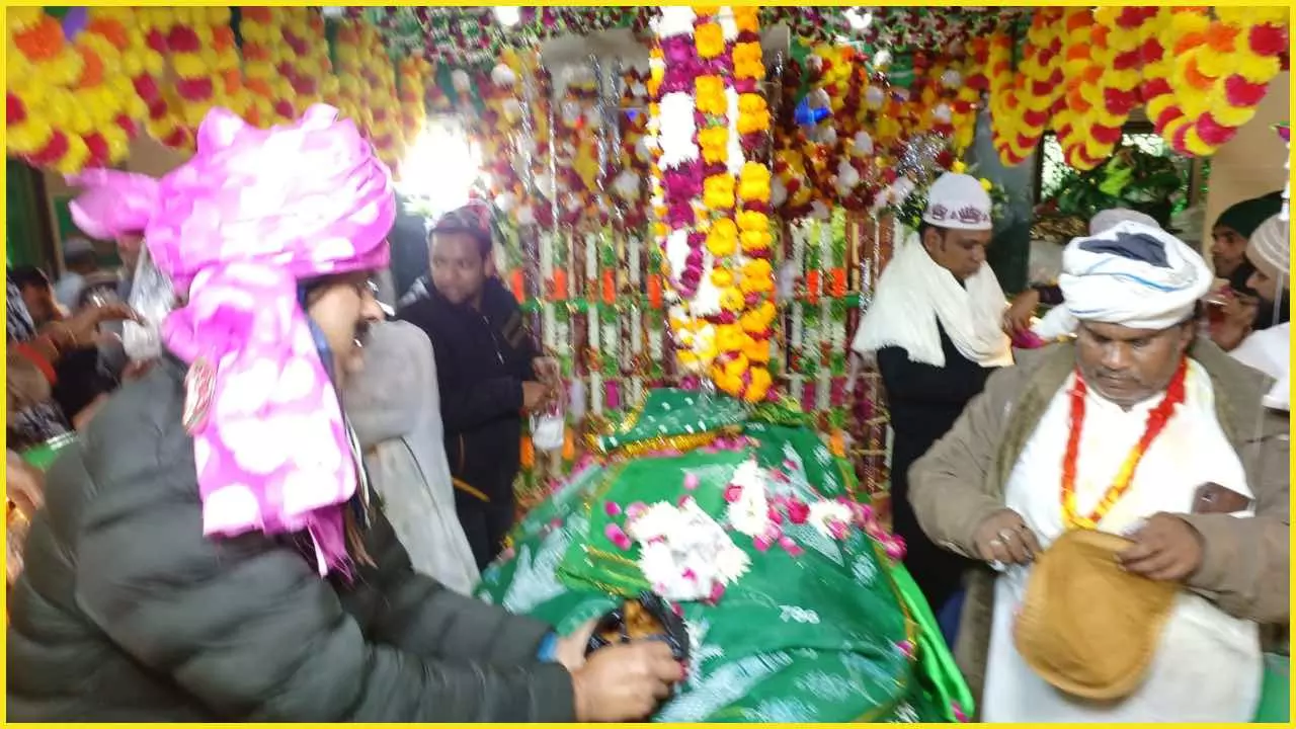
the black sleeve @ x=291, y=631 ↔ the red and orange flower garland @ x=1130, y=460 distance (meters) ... 1.40
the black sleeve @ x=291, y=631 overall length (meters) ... 0.66
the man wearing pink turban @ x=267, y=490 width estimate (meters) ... 0.46
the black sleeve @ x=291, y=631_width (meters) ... 0.21
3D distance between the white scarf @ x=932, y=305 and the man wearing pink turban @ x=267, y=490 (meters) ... 1.69
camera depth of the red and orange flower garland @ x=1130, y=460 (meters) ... 1.79
